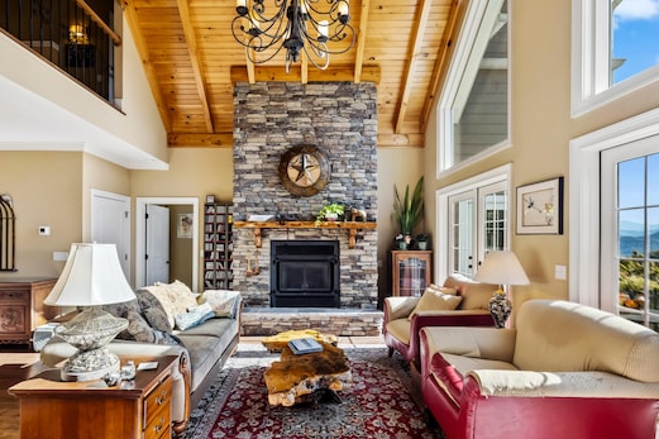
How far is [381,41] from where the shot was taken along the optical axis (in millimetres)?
5709

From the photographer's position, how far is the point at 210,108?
21.4 ft

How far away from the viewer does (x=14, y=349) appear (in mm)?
4471

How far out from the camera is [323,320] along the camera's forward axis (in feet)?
17.8

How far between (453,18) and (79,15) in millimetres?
5550

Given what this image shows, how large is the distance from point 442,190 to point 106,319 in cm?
502

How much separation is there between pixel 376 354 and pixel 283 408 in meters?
1.75

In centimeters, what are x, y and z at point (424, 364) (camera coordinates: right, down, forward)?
(71, 110, 297)

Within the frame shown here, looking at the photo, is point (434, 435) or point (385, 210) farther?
point (385, 210)

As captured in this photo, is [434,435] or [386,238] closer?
[434,435]

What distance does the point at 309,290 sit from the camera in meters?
5.94

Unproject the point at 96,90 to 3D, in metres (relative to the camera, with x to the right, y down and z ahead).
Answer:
(-3.35, -1.85, 5.60)

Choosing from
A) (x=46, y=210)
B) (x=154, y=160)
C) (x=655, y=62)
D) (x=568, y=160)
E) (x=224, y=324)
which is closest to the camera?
(x=655, y=62)

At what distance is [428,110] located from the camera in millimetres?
6668

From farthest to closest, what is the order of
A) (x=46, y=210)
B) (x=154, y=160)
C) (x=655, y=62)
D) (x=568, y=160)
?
1. (x=154, y=160)
2. (x=46, y=210)
3. (x=568, y=160)
4. (x=655, y=62)

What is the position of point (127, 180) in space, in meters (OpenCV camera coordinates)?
(-3.52, -0.67, 6.71)

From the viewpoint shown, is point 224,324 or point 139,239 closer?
point 224,324

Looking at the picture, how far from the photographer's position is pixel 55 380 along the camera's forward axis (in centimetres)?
186

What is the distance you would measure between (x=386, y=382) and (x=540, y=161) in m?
2.42

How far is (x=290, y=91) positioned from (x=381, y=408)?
183 inches

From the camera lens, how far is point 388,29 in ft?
18.2

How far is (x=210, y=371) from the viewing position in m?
3.15

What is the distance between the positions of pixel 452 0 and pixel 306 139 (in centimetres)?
260
